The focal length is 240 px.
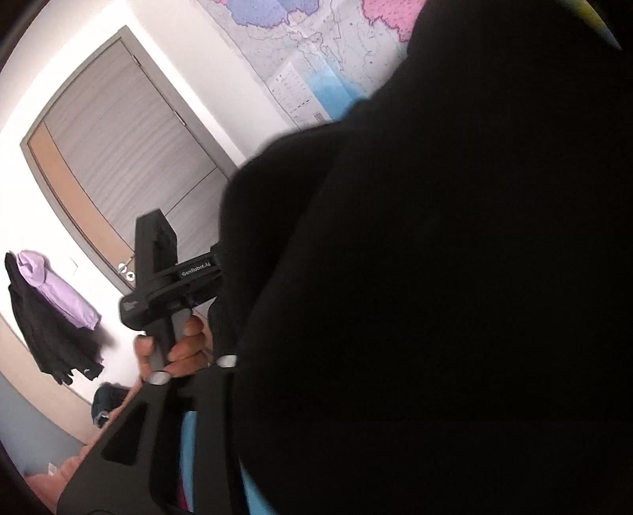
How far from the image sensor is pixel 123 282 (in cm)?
104.1

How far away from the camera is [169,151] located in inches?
37.04

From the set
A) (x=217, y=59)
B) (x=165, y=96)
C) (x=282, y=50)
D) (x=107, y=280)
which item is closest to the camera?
(x=282, y=50)

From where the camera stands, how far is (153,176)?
37.43 inches

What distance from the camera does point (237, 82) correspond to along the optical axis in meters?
0.49

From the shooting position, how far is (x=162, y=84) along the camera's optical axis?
2.498 feet

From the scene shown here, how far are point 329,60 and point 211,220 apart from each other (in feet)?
3.52

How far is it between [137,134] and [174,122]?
0.20m

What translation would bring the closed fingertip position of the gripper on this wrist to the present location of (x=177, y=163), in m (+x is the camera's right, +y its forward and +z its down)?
(-0.661, 0.846, -0.483)

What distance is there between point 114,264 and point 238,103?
1.05 metres

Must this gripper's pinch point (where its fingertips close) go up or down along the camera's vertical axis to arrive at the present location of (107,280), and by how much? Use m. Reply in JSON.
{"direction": "down", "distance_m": 0.099}

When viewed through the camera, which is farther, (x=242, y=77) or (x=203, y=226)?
(x=203, y=226)

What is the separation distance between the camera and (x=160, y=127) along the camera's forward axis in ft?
2.86

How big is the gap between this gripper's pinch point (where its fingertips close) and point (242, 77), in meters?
0.59

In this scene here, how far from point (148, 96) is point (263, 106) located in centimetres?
81.0

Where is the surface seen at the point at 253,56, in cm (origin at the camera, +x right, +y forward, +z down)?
(-12.3, 35.0, -39.4)

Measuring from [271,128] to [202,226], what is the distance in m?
0.76

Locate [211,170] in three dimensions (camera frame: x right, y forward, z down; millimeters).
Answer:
(-506, 1066, -418)

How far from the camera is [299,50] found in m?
0.26

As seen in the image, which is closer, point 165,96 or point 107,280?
point 165,96

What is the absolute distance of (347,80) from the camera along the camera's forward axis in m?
0.26

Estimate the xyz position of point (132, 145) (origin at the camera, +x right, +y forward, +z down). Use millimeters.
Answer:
(-877, 836, -533)

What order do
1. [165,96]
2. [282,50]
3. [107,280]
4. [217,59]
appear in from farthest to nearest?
[107,280]
[165,96]
[217,59]
[282,50]

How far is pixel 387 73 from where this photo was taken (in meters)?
0.20

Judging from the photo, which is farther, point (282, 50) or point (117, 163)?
point (117, 163)

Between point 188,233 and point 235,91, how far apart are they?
2.626 ft
